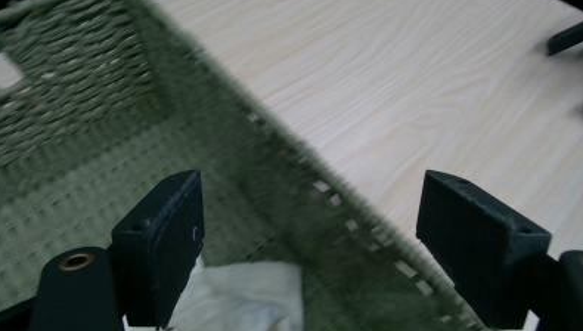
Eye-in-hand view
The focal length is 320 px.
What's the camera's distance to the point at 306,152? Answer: Its depth is about 15.1 cm.
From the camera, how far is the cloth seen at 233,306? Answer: The cloth seen at 233,306 sits about 18.4 cm away.
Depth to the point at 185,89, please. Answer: It's 23.5 cm away.
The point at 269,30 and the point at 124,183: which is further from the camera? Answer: The point at 269,30 is farther.
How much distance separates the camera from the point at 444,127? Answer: It's about 31.9 cm away.
